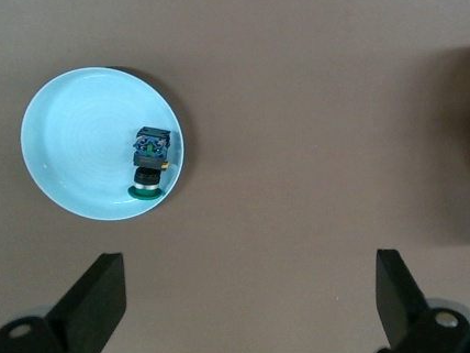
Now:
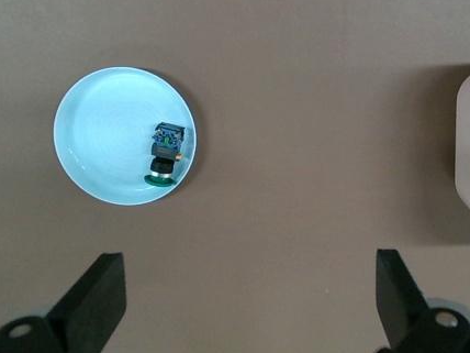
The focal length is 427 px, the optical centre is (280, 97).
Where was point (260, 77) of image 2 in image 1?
[253, 70]
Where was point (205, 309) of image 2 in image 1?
[206, 323]
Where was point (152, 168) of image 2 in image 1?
[135, 180]
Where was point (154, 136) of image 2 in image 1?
[135, 145]
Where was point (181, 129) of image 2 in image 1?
[166, 133]
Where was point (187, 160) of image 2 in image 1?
[175, 167]
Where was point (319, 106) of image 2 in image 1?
[321, 99]
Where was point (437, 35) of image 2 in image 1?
[455, 13]
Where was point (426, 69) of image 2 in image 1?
[442, 53]
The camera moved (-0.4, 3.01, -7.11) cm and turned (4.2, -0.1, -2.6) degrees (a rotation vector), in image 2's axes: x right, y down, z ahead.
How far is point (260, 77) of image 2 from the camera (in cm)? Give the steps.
Same point in image 1: (253, 70)
Lens distortion: small
Without the rotation = (253, 70) rotated by (-4.2, 0.1, 2.6) degrees = (254, 100)
Disparity in y = 100 - 77 = 23 px
Pixels from centre = 100 - 97 = 3 px
Depth = (focal length * move down - pixels from centre * move ahead) / disparity = (427 * 3.01 - 3 * (-7.11)) / 23 = (1285.27 - (-21.33)) / 23 = 1306.6 / 23 = 56.8 cm
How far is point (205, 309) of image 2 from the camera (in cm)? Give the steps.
Same point in image 1: (206, 323)
Lens distortion: small
Without the rotation = (206, 323) rotated by (-4.2, 0.1, 2.6) degrees = (192, 361)
Disparity in y = 361 - 309 = 52 px
Pixels from centre = 361 - 97 = 264 px
Depth = (focal length * move down - pixels from centre * move ahead) / disparity = (427 * 3.01 - 264 * (-7.11)) / 52 = (1285.27 - (-1877.04)) / 52 = 3162.31 / 52 = 60.8 cm
